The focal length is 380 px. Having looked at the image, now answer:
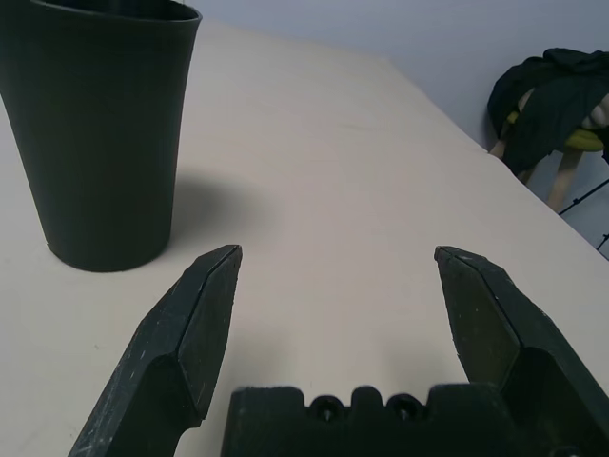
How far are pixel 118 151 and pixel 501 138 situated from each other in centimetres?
154.7

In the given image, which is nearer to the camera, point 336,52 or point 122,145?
point 122,145

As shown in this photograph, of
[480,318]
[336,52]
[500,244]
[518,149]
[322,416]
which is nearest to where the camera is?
[322,416]

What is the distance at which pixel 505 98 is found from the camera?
130.5 centimetres

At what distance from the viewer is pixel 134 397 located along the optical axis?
0.067m

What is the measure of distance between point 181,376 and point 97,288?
4.52 inches

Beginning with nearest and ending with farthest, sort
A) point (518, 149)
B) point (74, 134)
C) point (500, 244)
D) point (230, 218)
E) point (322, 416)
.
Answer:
point (322, 416) < point (74, 134) < point (230, 218) < point (500, 244) < point (518, 149)

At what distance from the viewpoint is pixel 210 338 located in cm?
9.5

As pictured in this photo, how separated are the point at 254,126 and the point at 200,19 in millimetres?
228

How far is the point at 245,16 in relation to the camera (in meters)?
1.231

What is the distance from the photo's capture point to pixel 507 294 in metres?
0.092

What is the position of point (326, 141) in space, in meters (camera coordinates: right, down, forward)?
(0.026, -0.087, 0.387)

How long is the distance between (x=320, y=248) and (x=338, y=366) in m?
0.084

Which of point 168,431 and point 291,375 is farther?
point 291,375

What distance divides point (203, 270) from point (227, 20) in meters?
1.346

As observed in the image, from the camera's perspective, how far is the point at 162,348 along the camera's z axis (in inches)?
2.99

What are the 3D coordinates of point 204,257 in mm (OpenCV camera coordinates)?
(-29, 9, 109)

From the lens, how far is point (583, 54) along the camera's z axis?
1.165m

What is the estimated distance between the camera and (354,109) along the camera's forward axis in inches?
20.28

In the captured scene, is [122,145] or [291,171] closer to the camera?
[122,145]

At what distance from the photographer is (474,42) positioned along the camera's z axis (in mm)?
1306

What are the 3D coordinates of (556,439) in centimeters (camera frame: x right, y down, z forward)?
(4.8, 4.1, 7.0)

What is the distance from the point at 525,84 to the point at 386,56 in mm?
471
